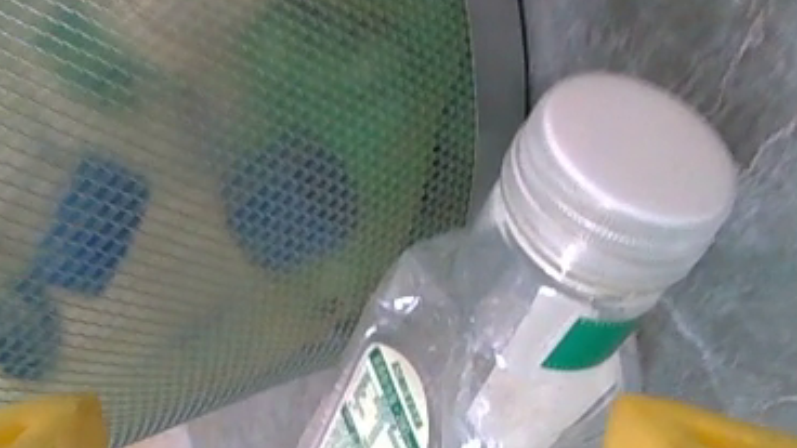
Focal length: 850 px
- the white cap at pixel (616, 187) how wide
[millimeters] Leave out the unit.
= 38
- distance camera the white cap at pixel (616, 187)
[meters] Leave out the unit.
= 0.146
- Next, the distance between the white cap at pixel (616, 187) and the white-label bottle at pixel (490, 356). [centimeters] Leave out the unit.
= 5.4
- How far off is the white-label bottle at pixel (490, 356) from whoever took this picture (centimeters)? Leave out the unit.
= 17.9
